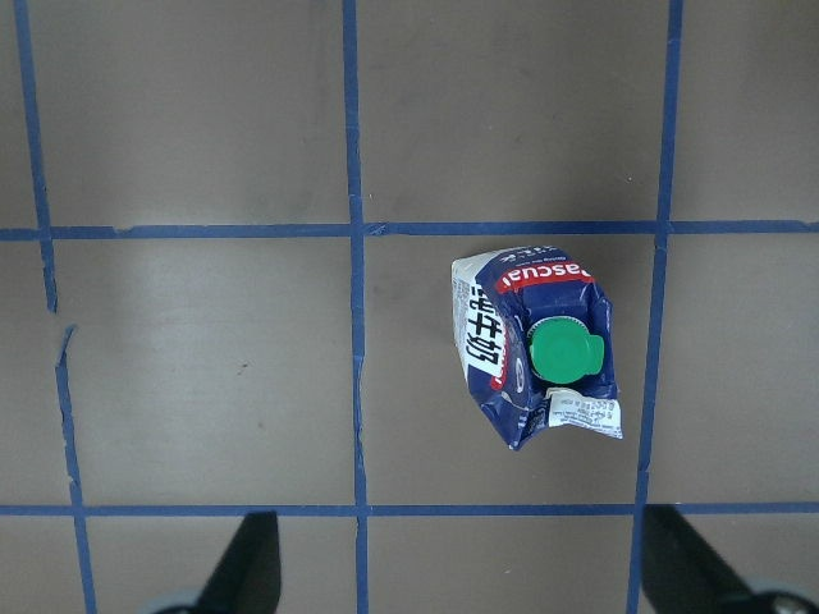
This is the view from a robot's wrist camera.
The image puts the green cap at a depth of 0.28m.
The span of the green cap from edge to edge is 0.03m.
